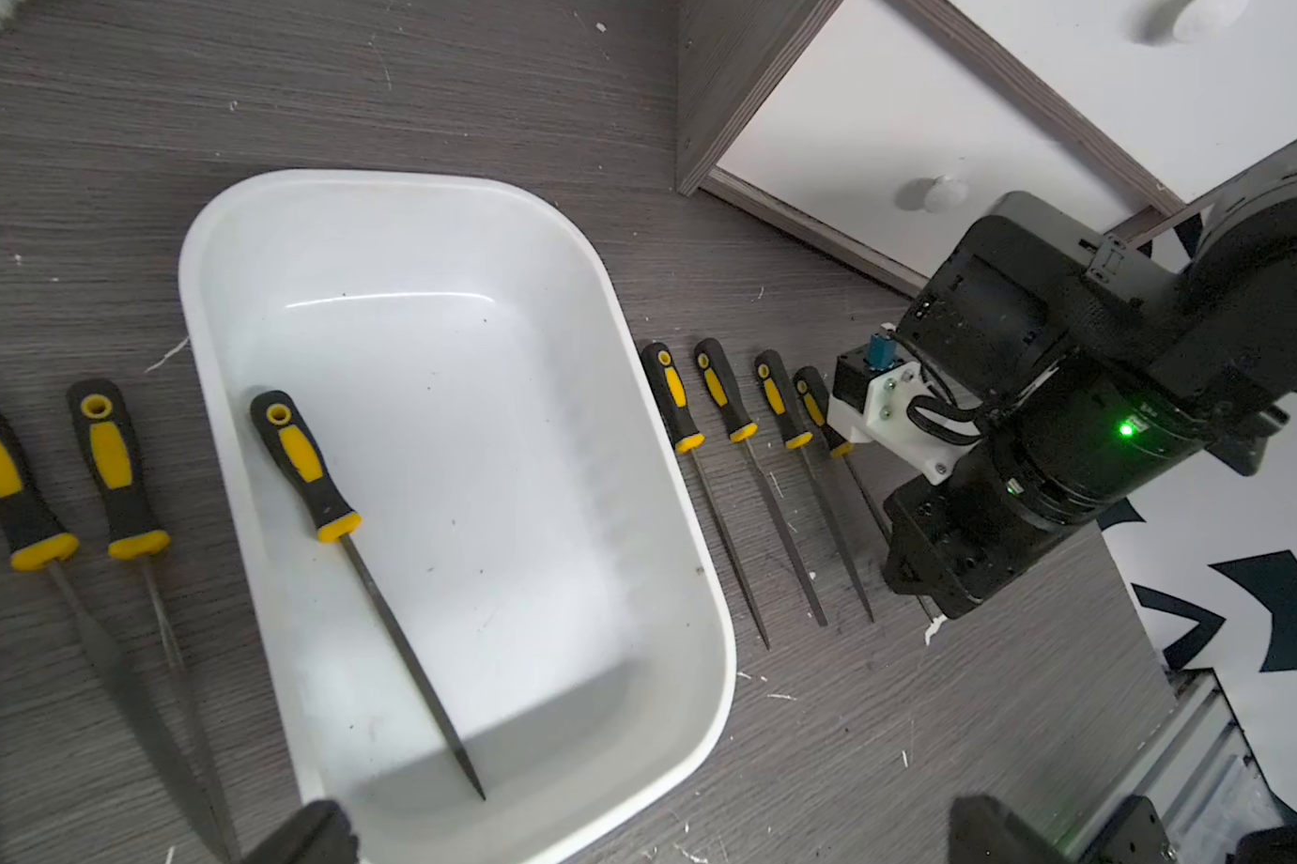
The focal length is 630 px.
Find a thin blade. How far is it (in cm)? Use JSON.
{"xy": [412, 663], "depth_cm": 25.2}
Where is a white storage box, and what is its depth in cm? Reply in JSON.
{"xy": [412, 300], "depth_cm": 30.4}
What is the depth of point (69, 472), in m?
0.223
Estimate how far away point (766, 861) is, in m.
0.314
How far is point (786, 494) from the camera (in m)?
0.402
